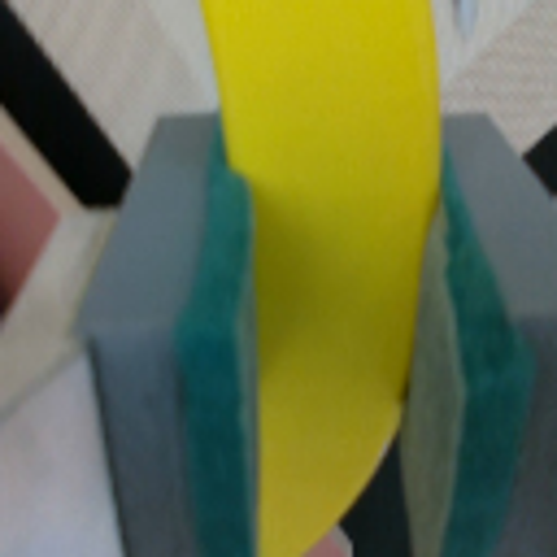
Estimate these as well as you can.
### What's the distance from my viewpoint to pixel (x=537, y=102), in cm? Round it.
22 cm.

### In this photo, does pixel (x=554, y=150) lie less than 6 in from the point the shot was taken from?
No.

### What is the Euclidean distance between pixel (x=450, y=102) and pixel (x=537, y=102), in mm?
37 mm.

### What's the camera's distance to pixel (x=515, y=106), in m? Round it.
0.22 m.

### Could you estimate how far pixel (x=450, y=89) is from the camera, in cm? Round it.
22 cm.

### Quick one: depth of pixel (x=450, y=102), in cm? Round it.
22 cm.

